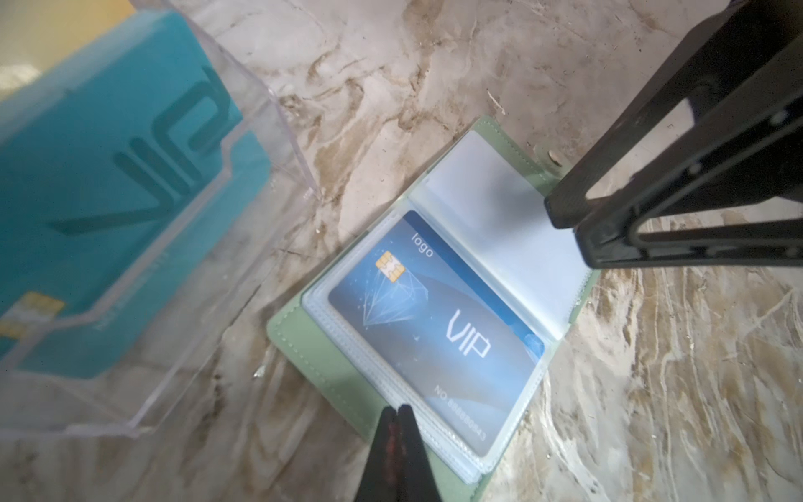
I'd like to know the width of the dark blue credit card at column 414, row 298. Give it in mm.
about 54 mm
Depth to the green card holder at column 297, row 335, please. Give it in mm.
about 107 mm
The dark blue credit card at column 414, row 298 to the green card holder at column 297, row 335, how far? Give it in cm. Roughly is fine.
about 5 cm
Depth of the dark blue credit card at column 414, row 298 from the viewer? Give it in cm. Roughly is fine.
about 12 cm
